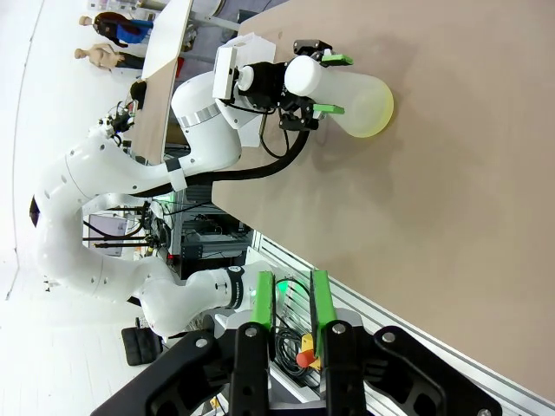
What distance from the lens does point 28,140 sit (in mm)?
3429

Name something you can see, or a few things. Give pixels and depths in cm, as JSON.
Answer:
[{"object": "solution", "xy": [377, 107], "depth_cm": 43.5}]

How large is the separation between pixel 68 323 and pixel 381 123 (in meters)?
3.92

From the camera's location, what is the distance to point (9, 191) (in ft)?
11.11

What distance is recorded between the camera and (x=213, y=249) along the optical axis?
2.10 metres

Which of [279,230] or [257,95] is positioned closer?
[257,95]

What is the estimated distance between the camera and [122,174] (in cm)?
48.6

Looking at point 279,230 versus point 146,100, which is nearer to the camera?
point 279,230

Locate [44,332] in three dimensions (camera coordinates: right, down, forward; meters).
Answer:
(-2.632, 1.333, 2.656)

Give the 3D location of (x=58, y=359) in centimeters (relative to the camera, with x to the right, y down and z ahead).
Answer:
(-222.8, 147.1, 238.0)

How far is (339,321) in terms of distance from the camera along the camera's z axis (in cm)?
10.6

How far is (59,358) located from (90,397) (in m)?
0.63

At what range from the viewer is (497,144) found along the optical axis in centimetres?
32.0

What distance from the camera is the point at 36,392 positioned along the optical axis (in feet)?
6.10

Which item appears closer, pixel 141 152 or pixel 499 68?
pixel 499 68

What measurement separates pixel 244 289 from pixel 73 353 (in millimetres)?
2938

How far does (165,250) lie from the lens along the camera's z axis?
74.36 inches

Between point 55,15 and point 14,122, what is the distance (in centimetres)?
168.3
